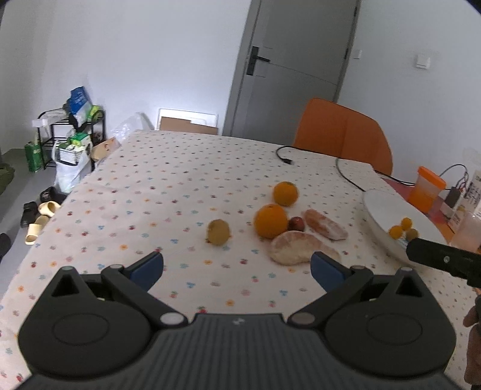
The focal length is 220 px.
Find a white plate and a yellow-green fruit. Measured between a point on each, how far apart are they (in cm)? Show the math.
White plate: pixel (386, 209), depth ≈ 37.1 cm
Yellow-green fruit: pixel (218, 229), depth ≈ 23.4 cm
Offset in the image plane ≈ 31.4 cm
Depth offset = 37.1 - 23.4 = 13.7 cm
Distance = sqrt(offset in the image plane^2 + depth offset^2) = sqrt(31.4^2 + 13.7^2) = 34.3 cm
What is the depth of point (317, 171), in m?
0.486
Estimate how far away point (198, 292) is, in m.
0.185
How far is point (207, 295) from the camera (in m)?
0.185
